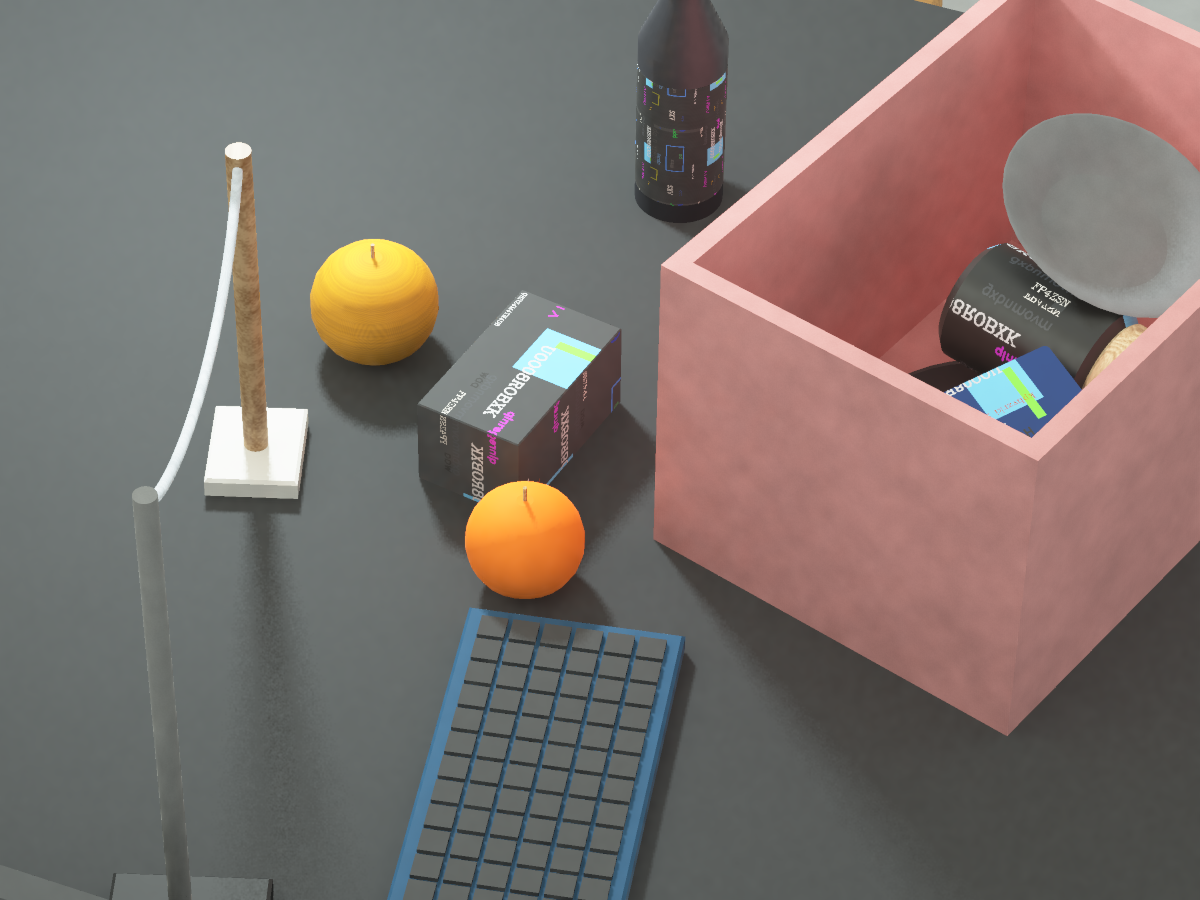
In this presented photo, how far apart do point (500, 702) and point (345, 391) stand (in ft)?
0.993

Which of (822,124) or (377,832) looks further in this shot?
(822,124)

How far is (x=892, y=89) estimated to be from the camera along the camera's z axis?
8.306 feet

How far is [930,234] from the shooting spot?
2659 mm

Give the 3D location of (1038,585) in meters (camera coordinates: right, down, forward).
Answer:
(0.248, 0.077, 2.380)

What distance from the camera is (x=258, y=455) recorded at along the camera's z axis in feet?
8.499

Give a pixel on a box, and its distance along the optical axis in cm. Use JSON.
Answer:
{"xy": [519, 399], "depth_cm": 256.0}

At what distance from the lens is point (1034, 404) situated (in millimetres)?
2432

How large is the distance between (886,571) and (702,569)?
15.1cm

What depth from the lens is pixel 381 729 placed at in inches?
96.26

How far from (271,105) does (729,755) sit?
0.667m

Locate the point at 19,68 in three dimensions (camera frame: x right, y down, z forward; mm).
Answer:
(-399, -262, 2892)

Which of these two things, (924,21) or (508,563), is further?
(924,21)

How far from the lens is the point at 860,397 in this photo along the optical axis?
2363 millimetres

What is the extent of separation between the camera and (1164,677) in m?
2.482

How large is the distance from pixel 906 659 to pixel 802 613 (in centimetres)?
7.6

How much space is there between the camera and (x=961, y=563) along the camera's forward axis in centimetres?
238.6
